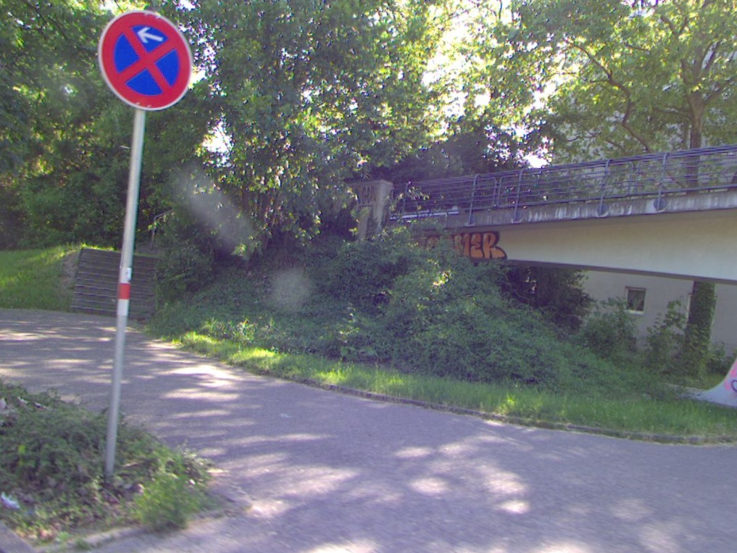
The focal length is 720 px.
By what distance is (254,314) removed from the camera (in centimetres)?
1548

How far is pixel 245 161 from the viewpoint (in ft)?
50.8

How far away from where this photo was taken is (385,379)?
10.7 metres

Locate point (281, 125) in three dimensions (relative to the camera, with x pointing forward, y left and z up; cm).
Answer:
(1523, 184, 307)

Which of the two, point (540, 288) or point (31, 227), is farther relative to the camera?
point (540, 288)

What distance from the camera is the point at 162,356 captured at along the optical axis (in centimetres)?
1145

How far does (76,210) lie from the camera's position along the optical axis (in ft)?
71.8

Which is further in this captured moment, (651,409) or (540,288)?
(540,288)

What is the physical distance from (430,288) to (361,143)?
4501 mm

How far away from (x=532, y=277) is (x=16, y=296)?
612 inches

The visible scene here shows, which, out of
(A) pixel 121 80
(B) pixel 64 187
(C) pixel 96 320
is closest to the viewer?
(A) pixel 121 80

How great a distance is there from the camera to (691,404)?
13341mm

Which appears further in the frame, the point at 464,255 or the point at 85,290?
the point at 464,255

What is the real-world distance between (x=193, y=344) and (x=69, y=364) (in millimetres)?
3517

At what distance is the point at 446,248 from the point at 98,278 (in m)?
8.86

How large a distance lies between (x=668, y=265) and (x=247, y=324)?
9616 millimetres

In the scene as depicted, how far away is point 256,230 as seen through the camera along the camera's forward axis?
61.2 ft

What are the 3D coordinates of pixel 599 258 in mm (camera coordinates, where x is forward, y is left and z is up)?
(17400, -5622, 412)

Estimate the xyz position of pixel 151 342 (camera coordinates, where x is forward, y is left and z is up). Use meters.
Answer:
(12.93, 3.94, -1.16)

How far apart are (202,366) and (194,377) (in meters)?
1.11

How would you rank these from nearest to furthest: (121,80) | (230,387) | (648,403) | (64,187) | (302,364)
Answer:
1. (121,80)
2. (230,387)
3. (302,364)
4. (648,403)
5. (64,187)

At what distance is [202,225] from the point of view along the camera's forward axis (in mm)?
18970

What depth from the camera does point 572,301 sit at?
84.2 feet
